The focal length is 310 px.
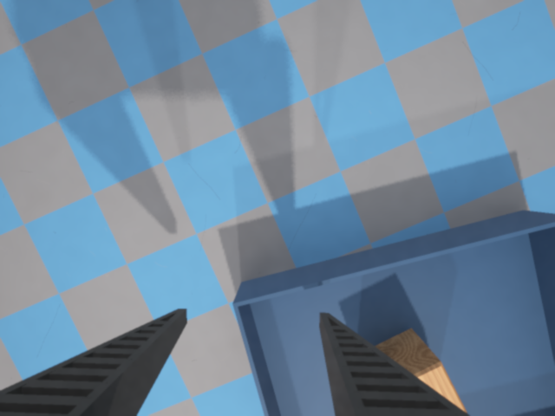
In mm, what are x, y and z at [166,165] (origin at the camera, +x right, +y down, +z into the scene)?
(-64, -24, 177)

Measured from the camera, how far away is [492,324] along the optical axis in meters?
0.180

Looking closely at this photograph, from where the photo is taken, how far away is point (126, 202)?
0.588 feet

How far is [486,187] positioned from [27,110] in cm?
26.8

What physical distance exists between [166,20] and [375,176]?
147 mm

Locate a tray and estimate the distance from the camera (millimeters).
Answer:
(435, 298), 179 millimeters

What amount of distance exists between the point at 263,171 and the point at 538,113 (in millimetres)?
159

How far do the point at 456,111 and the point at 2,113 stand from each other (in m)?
0.260

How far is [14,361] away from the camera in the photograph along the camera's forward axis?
188 mm

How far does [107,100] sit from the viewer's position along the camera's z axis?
17.5 centimetres

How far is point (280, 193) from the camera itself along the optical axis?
0.178 m

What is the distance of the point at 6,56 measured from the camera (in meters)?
0.173

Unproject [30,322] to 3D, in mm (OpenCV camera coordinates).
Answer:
(-151, 70, 186)

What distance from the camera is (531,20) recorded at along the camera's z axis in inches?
6.62

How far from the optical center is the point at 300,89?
0.173 m
